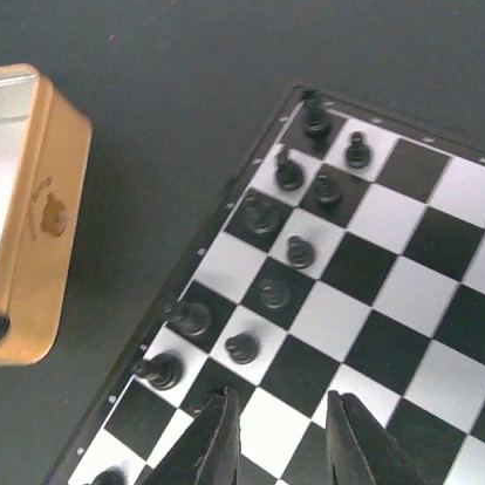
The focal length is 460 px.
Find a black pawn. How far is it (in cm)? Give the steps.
Position in the image: (359, 155)
Endpoints: (359, 131), (359, 169)
Size in the image = 169 - 131 = 38 px
True size ≈ 2.2 cm
Depth = focal length * true size / size in the image = 460 * 2.2 / 38 = 26.6 cm
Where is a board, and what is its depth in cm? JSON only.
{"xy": [470, 298], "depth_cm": 22.3}
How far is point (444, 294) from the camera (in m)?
0.226
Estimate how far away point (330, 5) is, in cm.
31.6
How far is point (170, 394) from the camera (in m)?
0.242
